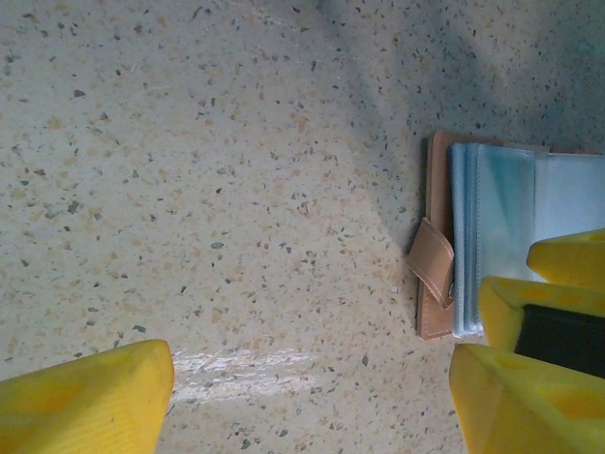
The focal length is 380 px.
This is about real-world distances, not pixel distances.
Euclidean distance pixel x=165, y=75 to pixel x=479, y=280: 6.5 in
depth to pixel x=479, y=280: 7.3 in
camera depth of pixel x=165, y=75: 5.0 in
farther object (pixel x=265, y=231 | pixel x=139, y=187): pixel x=265, y=231
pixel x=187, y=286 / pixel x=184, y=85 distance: 2.8 in
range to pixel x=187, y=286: 5.3 in
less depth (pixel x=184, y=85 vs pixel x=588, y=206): pixel x=184, y=85
